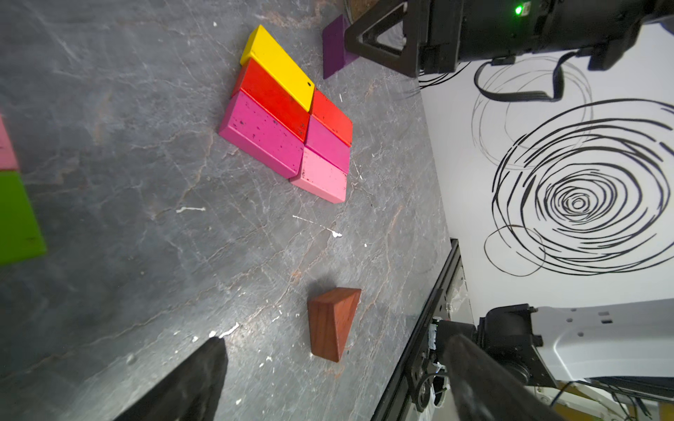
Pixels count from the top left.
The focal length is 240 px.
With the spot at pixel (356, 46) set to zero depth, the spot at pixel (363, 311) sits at four centimetres.
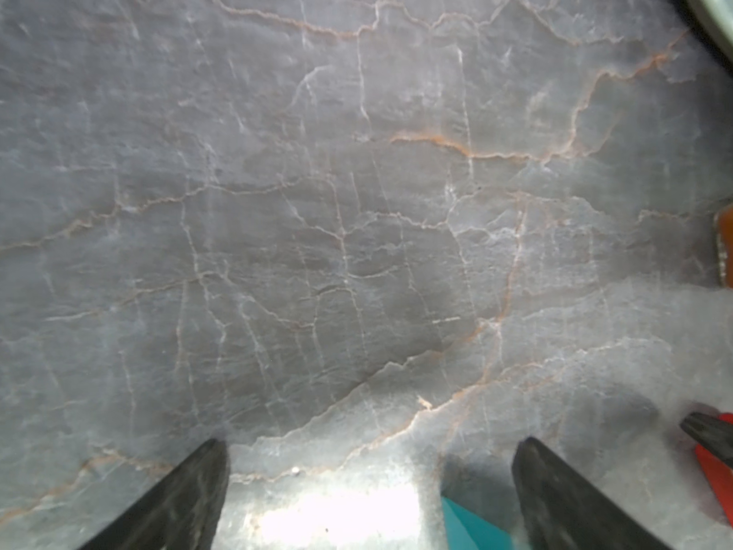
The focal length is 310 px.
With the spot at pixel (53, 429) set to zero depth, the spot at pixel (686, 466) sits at seven centimetres.
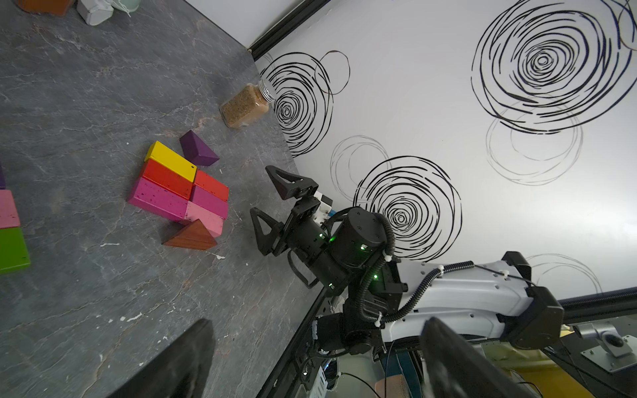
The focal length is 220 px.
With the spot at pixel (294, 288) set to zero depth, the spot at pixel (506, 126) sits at ten centimetres.
